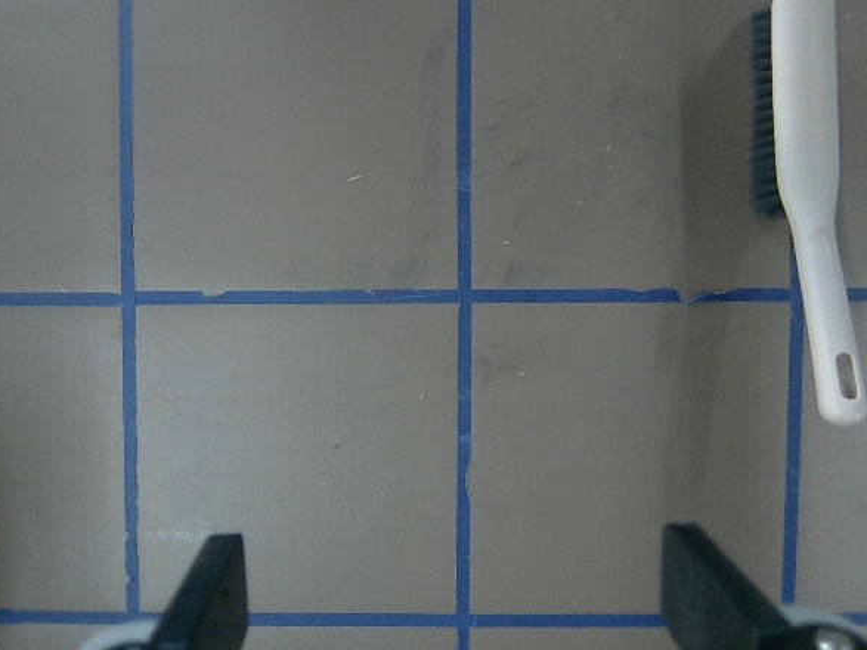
Prompt: The gripper needs to line up with the brush handle at (802, 11); what side-to-side move does that take (cm)? A rough figure will do.
Response: Right: 24cm.

Prompt: How far in the gripper's pointing direction does the brush handle at (802, 11) lie beyond the fingertips (cm)? A rough figure will do.
Response: 30cm.

